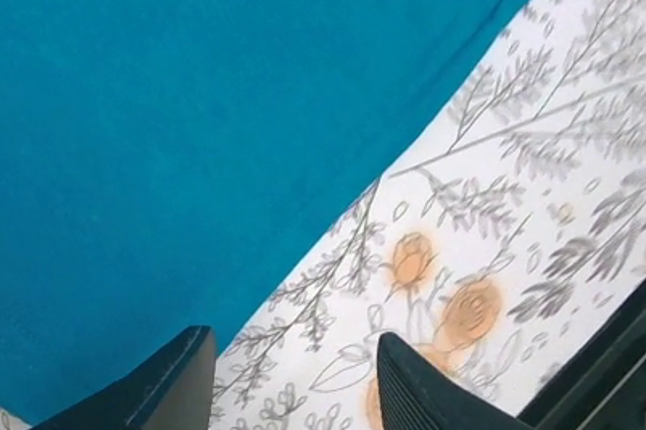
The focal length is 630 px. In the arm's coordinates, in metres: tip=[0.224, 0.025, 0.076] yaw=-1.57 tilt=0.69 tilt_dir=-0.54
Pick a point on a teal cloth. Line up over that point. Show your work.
Teal cloth: pixel (95, 99)
Spot straight below the gripper: (216, 268)
Gap right in the picture ~ -0.033 m
Gap up in the picture ~ 0.054 m
Picture right, in the arm's axes = (cos(yaw), sin(yaw)) = (cos(-1.57), sin(-1.57)) = (0.001, -1.000)
Picture up, in the arm's axes = (-sin(yaw), cos(yaw)) = (1.000, 0.001)
Move = gap right * picture right + gap up * picture up = -0.033 * (0.001, -1.000) + 0.054 * (1.000, 0.001) = (0.054, 0.033) m
Target = tip + move = (0.224, 0.025) + (0.054, 0.033) = (0.278, 0.058) m
Distance to move = sqrt(0.054**2 + 0.033**2) = 0.063 m
Lined up before moving (within 0.02 m)? 0.063 >= 0.02, so no
